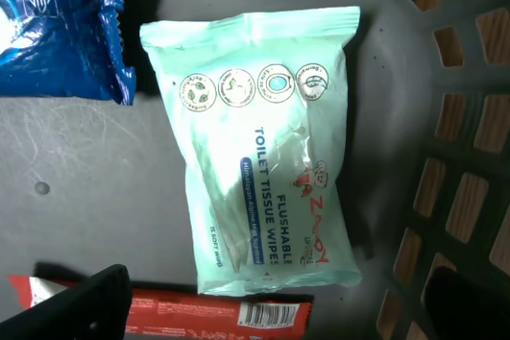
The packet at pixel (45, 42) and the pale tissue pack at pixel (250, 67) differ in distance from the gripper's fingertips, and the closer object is the pale tissue pack.
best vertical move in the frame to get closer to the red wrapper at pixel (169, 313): down
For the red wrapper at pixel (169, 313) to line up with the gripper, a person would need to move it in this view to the right.
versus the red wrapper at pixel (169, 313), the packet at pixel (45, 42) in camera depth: closer
